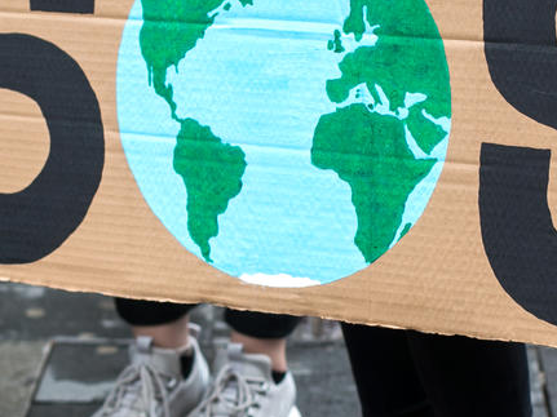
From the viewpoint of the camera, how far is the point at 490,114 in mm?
1713

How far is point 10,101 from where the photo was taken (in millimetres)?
1897

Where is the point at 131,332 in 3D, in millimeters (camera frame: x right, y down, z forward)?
(-313, 263, 3209)

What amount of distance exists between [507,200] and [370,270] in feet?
0.60

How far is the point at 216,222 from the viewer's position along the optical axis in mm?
1838

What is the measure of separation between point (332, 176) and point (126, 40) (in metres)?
0.30

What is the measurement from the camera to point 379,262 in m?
1.79

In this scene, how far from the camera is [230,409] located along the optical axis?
8.52 ft

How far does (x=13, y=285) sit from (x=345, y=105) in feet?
5.98

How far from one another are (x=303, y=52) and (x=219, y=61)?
11cm

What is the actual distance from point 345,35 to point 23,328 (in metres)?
1.66

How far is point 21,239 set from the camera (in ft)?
6.35

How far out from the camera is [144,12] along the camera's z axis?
181 cm

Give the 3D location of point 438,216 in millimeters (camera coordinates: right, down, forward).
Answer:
(185, 9, 1758)

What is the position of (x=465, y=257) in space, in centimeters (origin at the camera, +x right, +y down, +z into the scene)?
(22, 6, 176)

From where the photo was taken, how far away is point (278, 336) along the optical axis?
269 centimetres

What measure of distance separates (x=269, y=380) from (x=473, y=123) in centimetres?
107

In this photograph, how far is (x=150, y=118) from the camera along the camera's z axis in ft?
6.05
